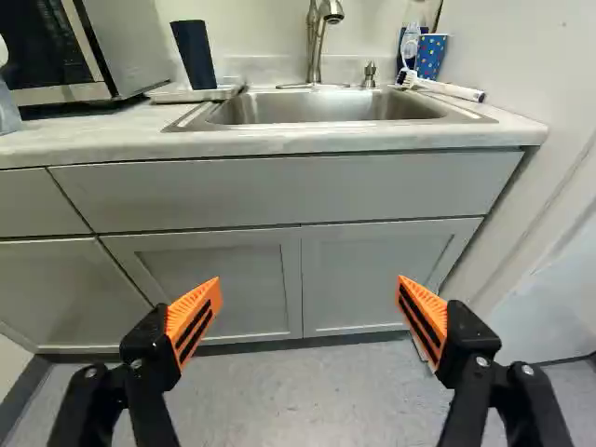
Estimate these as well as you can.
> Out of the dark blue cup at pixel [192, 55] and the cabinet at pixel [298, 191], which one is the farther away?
dark blue cup
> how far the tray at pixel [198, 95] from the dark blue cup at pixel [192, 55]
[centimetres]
11.6
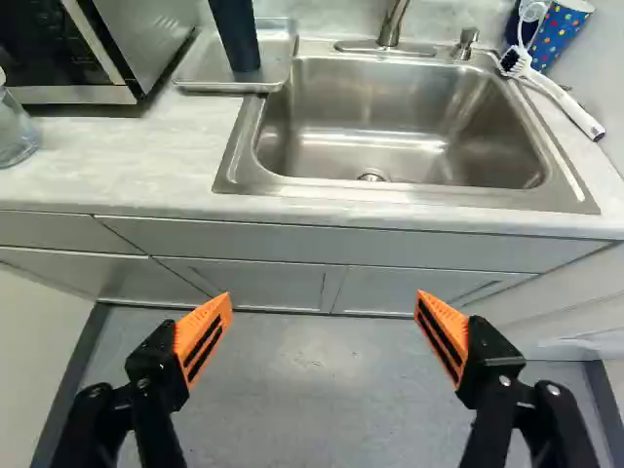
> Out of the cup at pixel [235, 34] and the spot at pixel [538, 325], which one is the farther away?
spot at pixel [538, 325]
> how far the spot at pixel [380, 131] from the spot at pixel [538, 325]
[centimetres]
67.6
